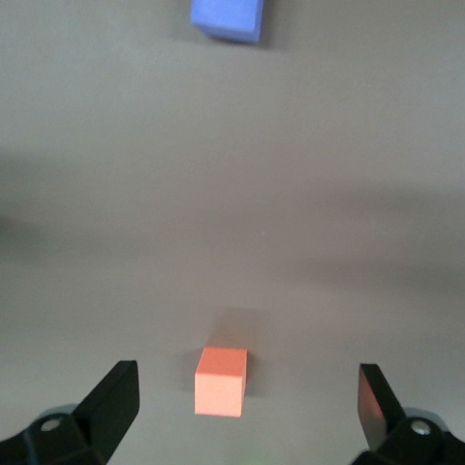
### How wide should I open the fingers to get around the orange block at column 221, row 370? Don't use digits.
six centimetres

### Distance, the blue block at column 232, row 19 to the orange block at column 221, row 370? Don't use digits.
forty centimetres

